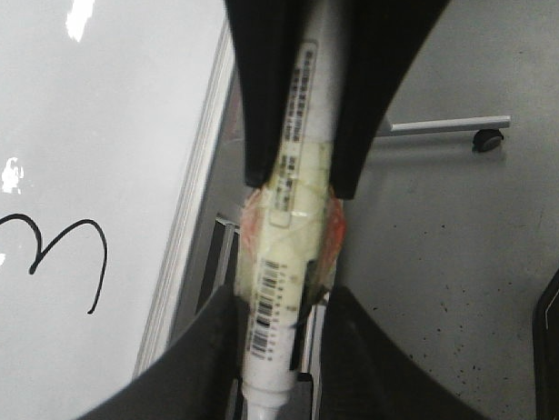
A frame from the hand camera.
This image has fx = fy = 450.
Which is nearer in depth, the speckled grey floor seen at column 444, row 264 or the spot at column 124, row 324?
The spot at column 124, row 324, I think.
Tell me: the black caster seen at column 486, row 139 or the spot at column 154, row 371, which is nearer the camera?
It's the spot at column 154, row 371.
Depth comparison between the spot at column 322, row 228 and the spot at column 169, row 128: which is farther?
The spot at column 169, row 128.
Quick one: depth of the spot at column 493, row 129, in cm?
It's 108.4 centimetres away.
